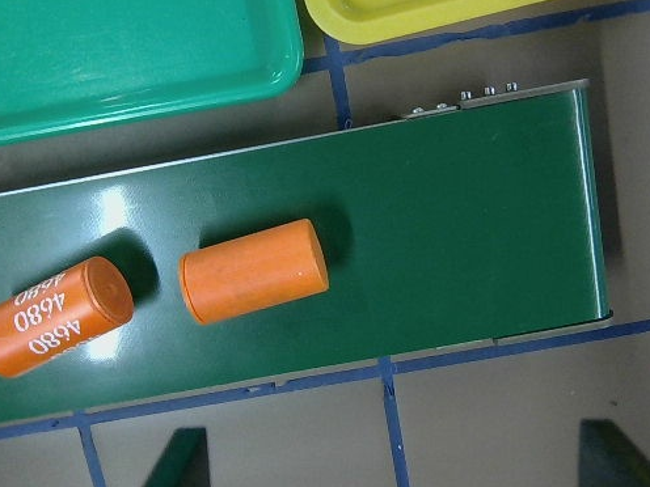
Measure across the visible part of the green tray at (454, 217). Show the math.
Actual size ≈ 14.7 cm
Edge pixels: (235, 152), (273, 374)
Size in the image = √((273 − 235)² + (374 − 152)²) = 225 px
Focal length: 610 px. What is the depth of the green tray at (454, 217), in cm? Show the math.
Depth = focal length × actual size / size in the image = 610 × 14.7 / 225 = 39.9 cm
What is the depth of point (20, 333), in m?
0.361
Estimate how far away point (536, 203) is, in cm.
38.0
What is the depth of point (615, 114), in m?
0.440
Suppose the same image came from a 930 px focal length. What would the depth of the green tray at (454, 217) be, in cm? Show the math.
Depth = focal length × actual size / size in the image = 930 × 14.7 / 225 = 60.8 cm
